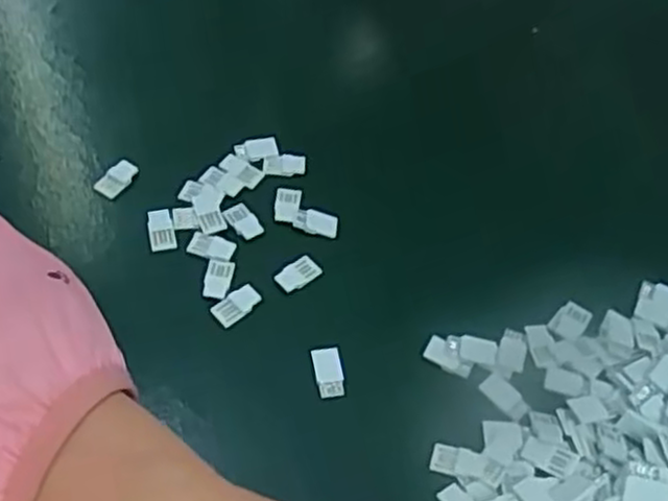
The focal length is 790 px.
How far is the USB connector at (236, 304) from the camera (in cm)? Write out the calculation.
Endpoints: (216, 321), (256, 290)
Real size ≈ 2.2 cm
Size in pixels = √((256 - 216)² + (321 - 290)²) = 51 px
Depth = focal length · real size / size in pixels = 790 · 2.2 / 51 = 34.1 cm
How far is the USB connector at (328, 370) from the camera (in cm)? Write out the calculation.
Endpoints: (324, 348), (334, 398)
Real size ≈ 2.1 cm
Size in pixels = √((334 - 324)² + (398 - 348)²) = 51 px
Depth = focal length · real size / size in pixels = 790 · 2.1 / 51 = 32.5 cm
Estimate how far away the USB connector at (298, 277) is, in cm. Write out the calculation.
Endpoints: (279, 288), (316, 262)
Real size ≈ 2.0 cm
Size in pixels = √((316 - 279)² + (288 - 262)²) = 45 px
Depth = focal length · real size / size in pixels = 790 · 2.0 / 45 = 35.1 cm
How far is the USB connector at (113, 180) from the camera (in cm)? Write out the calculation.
Endpoints: (133, 163), (101, 196)
Real size ≈ 2.2 cm
Size in pixels = √((133 - 101)² + (196 - 163)²) = 46 px
Depth = focal length · real size / size in pixels = 790 · 2.2 / 46 = 37.8 cm
